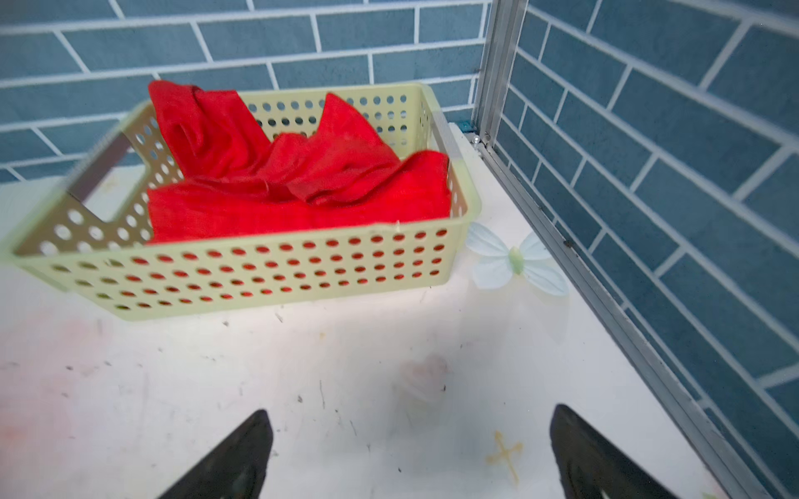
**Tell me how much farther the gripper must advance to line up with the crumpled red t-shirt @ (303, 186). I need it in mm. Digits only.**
130

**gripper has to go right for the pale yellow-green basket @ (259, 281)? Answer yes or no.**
no

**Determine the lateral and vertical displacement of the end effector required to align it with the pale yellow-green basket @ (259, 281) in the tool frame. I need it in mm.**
110 left and 23 down

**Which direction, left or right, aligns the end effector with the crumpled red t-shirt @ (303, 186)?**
left

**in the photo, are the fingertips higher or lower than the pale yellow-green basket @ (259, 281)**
lower

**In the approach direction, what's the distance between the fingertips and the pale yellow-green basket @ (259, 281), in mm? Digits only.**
118

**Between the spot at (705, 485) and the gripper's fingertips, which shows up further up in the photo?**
the gripper's fingertips

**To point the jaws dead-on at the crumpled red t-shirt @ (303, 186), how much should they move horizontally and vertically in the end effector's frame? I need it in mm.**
70 left and 42 up

